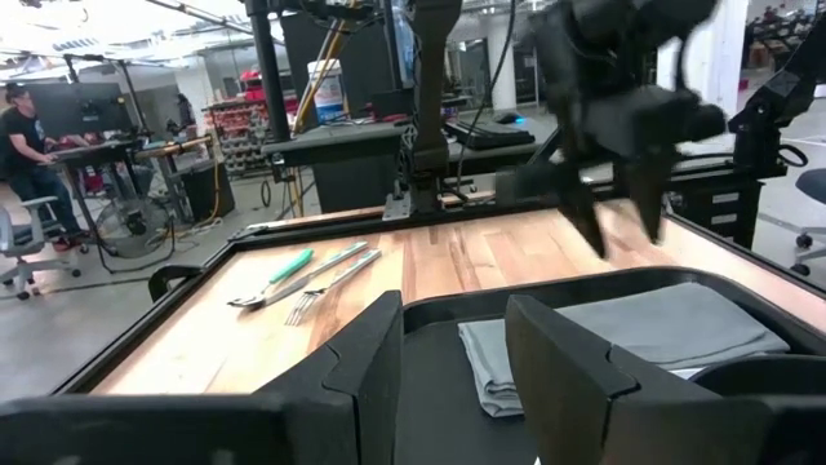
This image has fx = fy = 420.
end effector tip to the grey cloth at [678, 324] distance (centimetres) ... 34.1
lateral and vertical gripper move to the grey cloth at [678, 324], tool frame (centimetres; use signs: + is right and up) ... [21.8, -14.2]
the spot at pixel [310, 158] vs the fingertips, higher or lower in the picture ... higher
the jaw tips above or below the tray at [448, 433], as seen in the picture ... above
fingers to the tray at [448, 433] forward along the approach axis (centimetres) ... 14.2
